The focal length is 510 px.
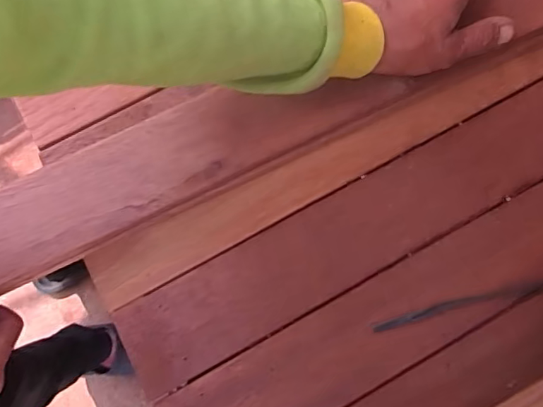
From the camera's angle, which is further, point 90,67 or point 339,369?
point 339,369

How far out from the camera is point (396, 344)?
352mm

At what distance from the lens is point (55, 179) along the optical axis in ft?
1.193

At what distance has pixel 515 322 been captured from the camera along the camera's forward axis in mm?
348

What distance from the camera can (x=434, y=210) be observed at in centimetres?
36.6

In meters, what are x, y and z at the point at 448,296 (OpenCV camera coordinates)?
(0.126, 0.066, 0.354)

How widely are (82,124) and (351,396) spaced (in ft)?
0.918

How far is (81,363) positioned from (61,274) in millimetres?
194

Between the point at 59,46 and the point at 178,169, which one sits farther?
the point at 178,169

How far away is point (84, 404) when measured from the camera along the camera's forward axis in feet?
3.866

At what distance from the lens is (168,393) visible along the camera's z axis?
357mm

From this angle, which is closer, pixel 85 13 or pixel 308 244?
pixel 85 13

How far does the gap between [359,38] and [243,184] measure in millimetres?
134

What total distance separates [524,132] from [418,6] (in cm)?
13.2

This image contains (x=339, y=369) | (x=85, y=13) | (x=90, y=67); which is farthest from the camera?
(x=339, y=369)

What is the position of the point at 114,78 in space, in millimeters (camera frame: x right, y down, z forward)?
(-77, -62, 256)

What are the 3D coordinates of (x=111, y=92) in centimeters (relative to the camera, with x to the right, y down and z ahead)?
(-12.1, -8.5, 39.5)

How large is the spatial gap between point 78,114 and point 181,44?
17.8 cm

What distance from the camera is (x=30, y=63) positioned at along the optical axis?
22.4cm

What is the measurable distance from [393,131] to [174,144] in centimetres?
16.2

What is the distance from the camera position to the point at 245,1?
26.3cm

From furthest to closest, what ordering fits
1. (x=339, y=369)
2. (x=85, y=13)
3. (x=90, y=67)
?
(x=339, y=369) → (x=90, y=67) → (x=85, y=13)

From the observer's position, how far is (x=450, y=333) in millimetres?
351
